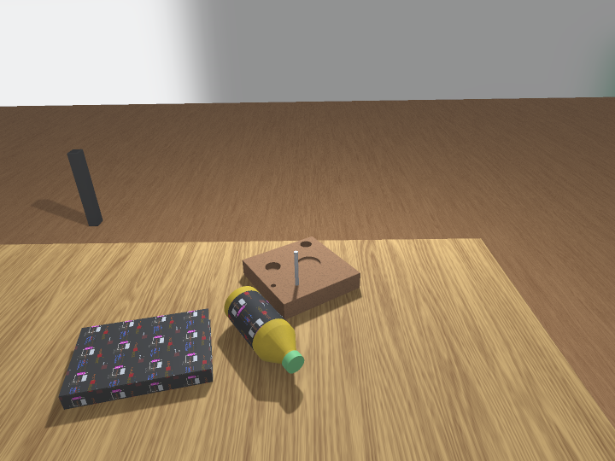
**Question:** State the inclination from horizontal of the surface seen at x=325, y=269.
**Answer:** 1 deg.

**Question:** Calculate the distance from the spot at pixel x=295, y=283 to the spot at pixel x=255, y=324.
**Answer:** 14 centimetres.

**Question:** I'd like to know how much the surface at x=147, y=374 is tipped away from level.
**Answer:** 0 deg.

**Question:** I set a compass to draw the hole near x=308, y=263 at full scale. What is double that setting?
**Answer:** 5 centimetres.

